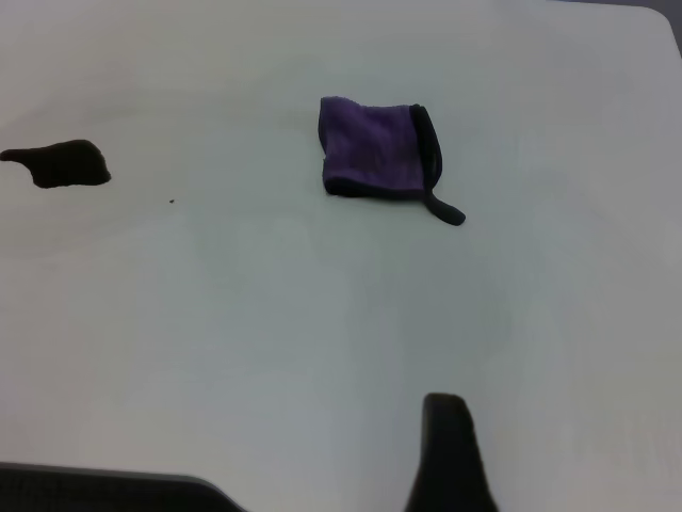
1. Distance of pixel (198, 148) from the lens?
A. 973 millimetres
B. 622 millimetres
C. 1522 millimetres
D. 2382 millimetres
B
2. Which is more close to camera, pixel (61, 66) or pixel (378, 276)?
A. pixel (378, 276)
B. pixel (61, 66)
A
3. Give the depth of pixel (637, 363) relative to the camera.
A. 321 millimetres
B. 513 millimetres
B
4. How far are pixel (263, 424) and pixel (198, 148) from each other?
A. 280 millimetres
B. 418 millimetres
A
5. How far is pixel (637, 363) from pixel (378, 276)?
A. 214 millimetres
B. 758 millimetres
C. 497 millimetres
D. 326 millimetres
A
6. Can you estimate how far pixel (41, 65) is from pixel (550, 457)?
A. 609 millimetres
B. 410 millimetres
A
